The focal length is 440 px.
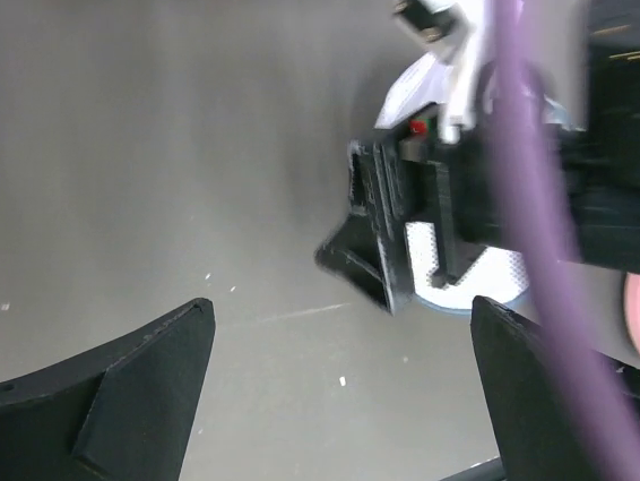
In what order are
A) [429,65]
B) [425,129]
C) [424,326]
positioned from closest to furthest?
[425,129] < [429,65] < [424,326]

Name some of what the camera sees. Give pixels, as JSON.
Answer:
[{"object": "purple cable", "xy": [535, 205]}]

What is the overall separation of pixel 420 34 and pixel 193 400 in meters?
0.18

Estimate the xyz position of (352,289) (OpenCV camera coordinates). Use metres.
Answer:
(0.028, 0.042, 0.376)

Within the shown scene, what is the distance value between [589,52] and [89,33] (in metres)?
0.31

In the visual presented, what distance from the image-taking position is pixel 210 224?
338 millimetres

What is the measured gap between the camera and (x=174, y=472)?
0.12 m

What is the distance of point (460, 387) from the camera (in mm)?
413

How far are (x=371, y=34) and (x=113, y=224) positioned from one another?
10.26 inches

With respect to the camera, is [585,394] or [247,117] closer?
[585,394]

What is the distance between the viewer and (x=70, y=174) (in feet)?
1.01

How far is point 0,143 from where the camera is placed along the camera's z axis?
0.29 meters

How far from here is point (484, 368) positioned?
0.13 meters

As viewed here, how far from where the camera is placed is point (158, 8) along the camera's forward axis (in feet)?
1.07

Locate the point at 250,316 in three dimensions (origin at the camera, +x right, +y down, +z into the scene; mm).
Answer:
(-54, 60, 348)

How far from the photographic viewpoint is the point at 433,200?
217 mm

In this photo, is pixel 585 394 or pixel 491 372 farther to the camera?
pixel 491 372

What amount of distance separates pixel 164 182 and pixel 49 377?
10.29 inches
